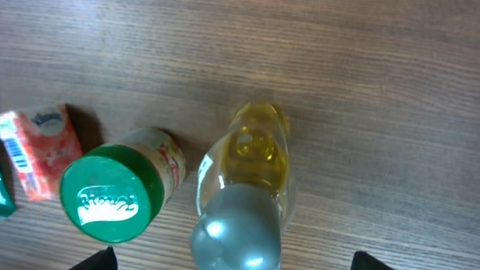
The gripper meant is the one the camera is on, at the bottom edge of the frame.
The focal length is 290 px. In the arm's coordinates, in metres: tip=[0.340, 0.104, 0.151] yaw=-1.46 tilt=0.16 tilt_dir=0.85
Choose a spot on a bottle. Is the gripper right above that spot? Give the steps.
Bottle: pixel (244, 204)
Going straight down, the gripper lands at: (232, 263)
Offset right in the image ≈ 0.003 m
Offset up in the image ≈ 0.017 m
Image right, in the arm's axes = (cos(yaw), sin(yaw)) = (cos(-1.46), sin(-1.46)) = (0.111, -0.994)
Image up, in the arm's axes = (-sin(yaw), cos(yaw)) = (0.994, 0.111)
Move = offset right × image right + offset up × image up = 0.003 × (0.111, -0.994) + 0.017 × (0.994, 0.111) = (0.017, -0.001) m
Target = tip + move = (0.340, 0.104) + (0.017, -0.001) = (0.357, 0.103) m
Length of the move = √(0.017² + (-0.001)²) = 0.017 m
Lined up (within 0.02 m)? 0.017 < 0.02, so yes
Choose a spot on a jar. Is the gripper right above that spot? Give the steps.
Jar: pixel (116, 195)
Going straight down, the gripper lands at: (232, 263)
Offset right in the image ≈ -0.086 m
Offset up in the image ≈ -0.019 m (as if seen from straight overhead; perspective puts the point's pixel above the landing spot)
Image right, in the arm's axes = (cos(yaw), sin(yaw)) = (cos(-1.46), sin(-1.46)) = (0.111, -0.994)
Image up, in the arm's axes = (-sin(yaw), cos(yaw)) = (0.994, 0.111)
Move = offset right × image right + offset up × image up = -0.086 × (0.111, -0.994) + (-0.019) × (0.994, 0.111) = (-0.028, 0.083) m
Target = tip + move = (0.340, 0.104) + (-0.028, 0.083) = (0.312, 0.187) m
Length of the move = √((-0.028)² + 0.083²) = 0.088 m
Lined up (within 0.02 m)? 0.088 ≥ 0.02, so no
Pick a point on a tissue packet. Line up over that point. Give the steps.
Tissue packet: pixel (40, 146)
Going straight down, the gripper lands at: (232, 263)
Offset right in the image ≈ -0.168 m
Offset up in the image ≈ 0.001 m
Image right, in the arm's axes = (cos(yaw), sin(yaw)) = (cos(-1.46), sin(-1.46)) = (0.111, -0.994)
Image up, in the arm's axes = (-sin(yaw), cos(yaw)) = (0.994, 0.111)
Move = offset right × image right + offset up × image up = -0.168 × (0.111, -0.994) + 0.001 × (0.994, 0.111) = (-0.018, 0.167) m
Target = tip + move = (0.340, 0.104) + (-0.018, 0.167) = (0.322, 0.271) m
Length of the move = √((-0.018)² + 0.167²) = 0.168 m
Lined up before the move (within 0.02 m)? 0.168 ≥ 0.02, so no
